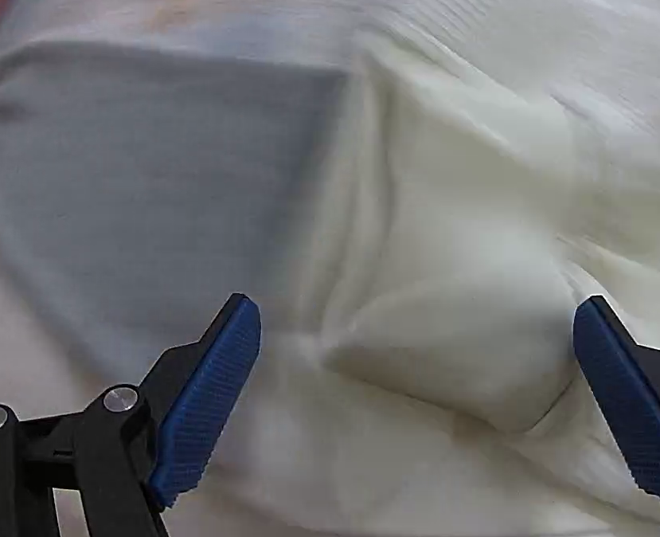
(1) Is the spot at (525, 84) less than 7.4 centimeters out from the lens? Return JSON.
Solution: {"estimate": false}
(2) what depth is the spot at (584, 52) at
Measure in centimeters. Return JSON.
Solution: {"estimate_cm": 14.9}
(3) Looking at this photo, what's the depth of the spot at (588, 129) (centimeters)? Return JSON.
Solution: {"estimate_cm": 14.0}
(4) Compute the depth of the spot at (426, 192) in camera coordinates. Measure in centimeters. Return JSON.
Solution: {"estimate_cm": 13.8}
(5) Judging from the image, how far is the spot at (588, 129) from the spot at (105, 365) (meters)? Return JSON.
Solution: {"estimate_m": 0.217}
